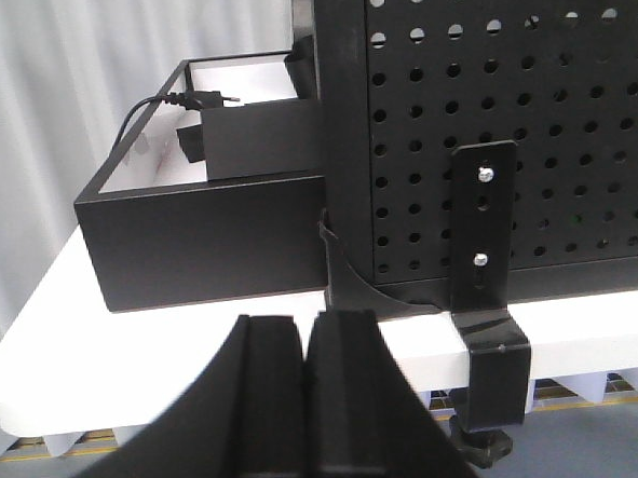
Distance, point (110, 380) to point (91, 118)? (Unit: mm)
About 812 millimeters, straight-line.

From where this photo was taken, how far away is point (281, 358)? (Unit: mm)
Looks like 93 millimeters.

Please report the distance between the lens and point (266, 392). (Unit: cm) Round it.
It's about 8 centimeters away.

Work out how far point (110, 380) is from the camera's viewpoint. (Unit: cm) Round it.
It's about 27 centimeters away.

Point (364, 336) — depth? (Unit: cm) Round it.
Maybe 10 centimeters.

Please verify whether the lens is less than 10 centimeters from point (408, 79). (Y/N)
N.

